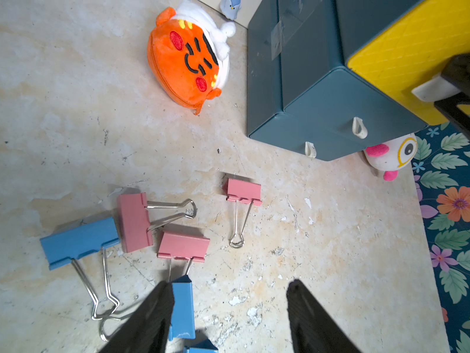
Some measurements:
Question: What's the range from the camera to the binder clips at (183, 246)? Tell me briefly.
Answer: Somewhere near 20.7 cm.

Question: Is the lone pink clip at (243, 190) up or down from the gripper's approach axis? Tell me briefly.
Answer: Shift down.

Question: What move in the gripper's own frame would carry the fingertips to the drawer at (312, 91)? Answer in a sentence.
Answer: Move the gripper 8.0 cm right, 7.0 cm up and 15.4 cm forward.

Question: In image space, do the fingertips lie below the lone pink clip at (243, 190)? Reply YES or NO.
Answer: YES.

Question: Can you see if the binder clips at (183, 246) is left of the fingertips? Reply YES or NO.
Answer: YES.

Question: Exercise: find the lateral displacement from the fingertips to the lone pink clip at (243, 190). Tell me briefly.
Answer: 1.1 cm right, more or less.

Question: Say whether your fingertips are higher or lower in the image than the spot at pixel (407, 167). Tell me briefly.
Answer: In the image, the fingertips appear lower than the spot at pixel (407, 167).

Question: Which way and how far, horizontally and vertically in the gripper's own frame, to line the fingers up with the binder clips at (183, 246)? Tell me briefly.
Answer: Go 5.4 cm left and 6.6 cm down.

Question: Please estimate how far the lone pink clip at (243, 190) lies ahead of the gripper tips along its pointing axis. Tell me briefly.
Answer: It's 15.6 cm.

